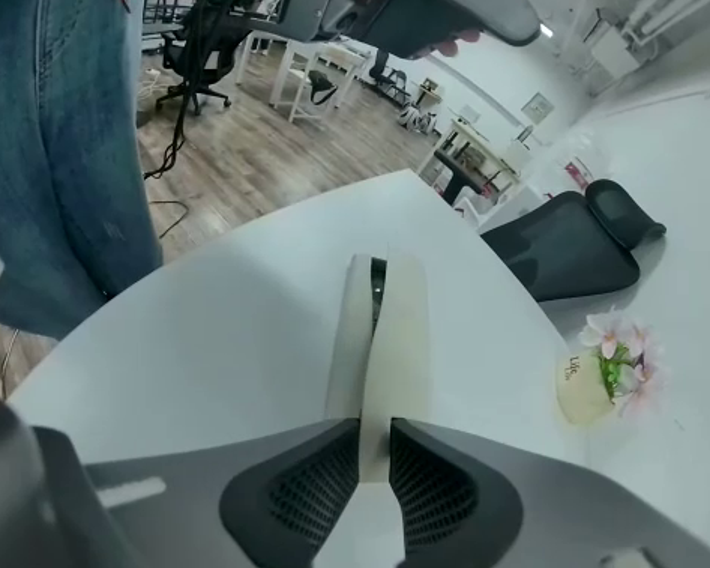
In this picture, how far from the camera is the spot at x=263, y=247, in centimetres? 17.8 cm
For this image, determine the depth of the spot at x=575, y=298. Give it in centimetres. 48.5 cm
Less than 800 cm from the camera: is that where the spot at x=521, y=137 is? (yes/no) yes
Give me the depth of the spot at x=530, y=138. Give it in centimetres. 360.6 cm
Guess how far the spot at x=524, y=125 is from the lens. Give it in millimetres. 3486 mm
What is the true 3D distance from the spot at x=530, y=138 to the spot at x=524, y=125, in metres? 0.320 m
